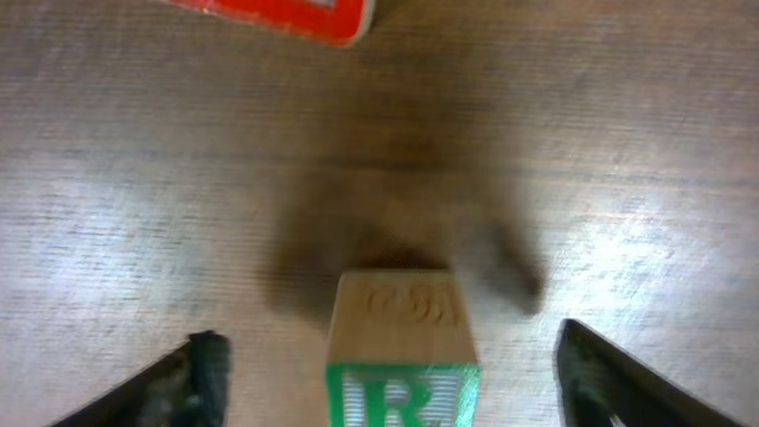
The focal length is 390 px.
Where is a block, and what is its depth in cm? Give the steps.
Position in the image: (401, 356)
Edges: (329, 348), (473, 348)
Apparent size = 473 - 329 = 144 px
True size ≈ 2.9 cm
Depth = focal length * true size / apparent size = 390 * 2.9 / 144 = 7.9 cm
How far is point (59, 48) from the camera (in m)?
0.08
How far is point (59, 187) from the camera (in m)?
0.09
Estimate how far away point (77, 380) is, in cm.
12.2
